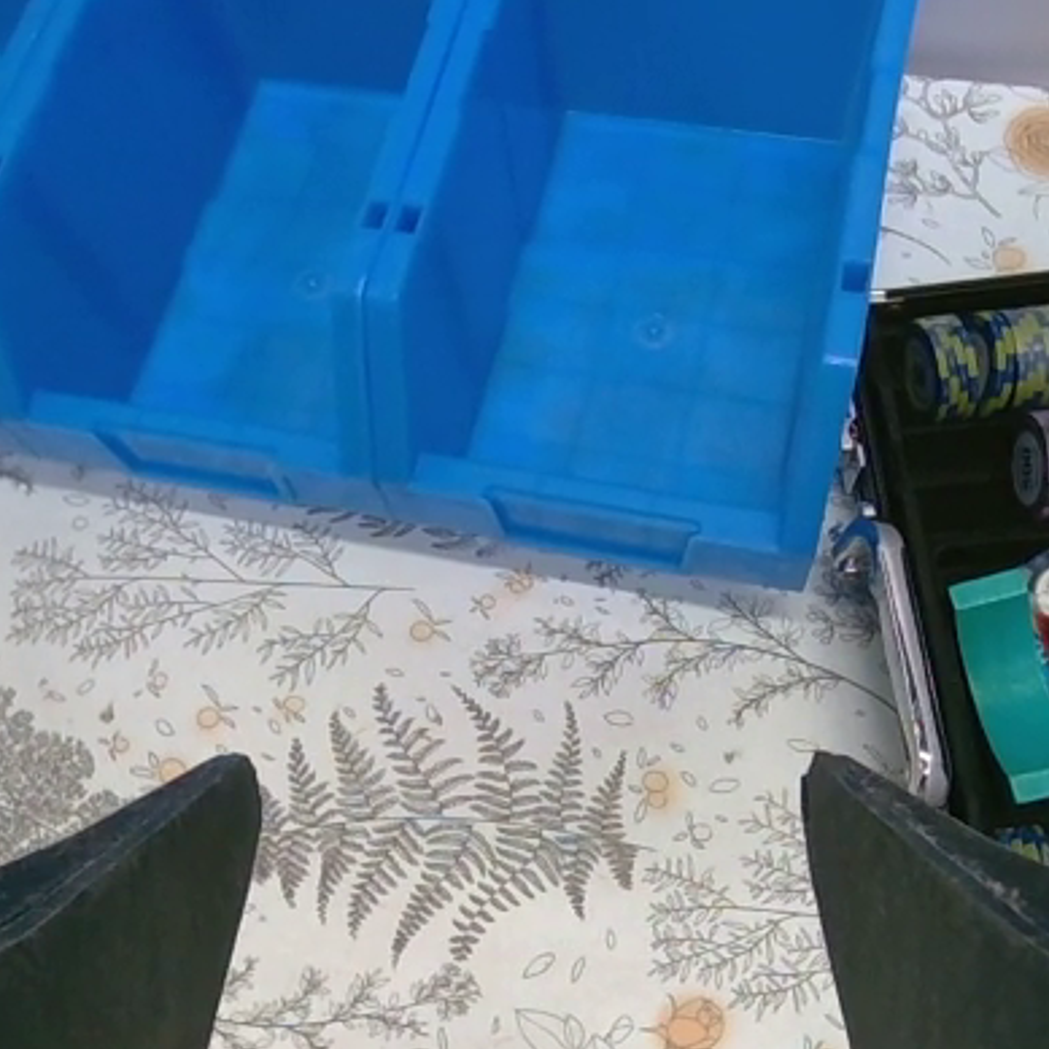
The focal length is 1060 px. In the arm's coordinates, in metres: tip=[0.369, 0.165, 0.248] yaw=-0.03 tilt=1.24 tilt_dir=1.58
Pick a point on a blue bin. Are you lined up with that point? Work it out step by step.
Blue bin: at (618, 308)
Going straight down, the gripper lands at: (609, 942)
Gap right in the picture ~ 0.008 m
Gap up in the picture ~ 0.257 m
Picture right, in the arm's axes = (cos(yaw), sin(yaw)) = (cos(-0.03), sin(-0.03)) = (1.000, -0.030)
Picture up, in the arm's axes = (-sin(yaw), cos(yaw)) = (0.030, 1.000)
Move = gap right * picture right + gap up * picture up = 0.008 * (1.000, -0.030) + 0.257 * (0.030, 1.000) = (0.016, 0.257) m
New position = tip + move = (0.369, 0.165) + (0.016, 0.257) = (0.385, 0.422) m
Length of the move = sqrt(0.016**2 + 0.257**2) = 0.257 m
Lined up (within 0.02 m)? 0.257 >= 0.02, so no
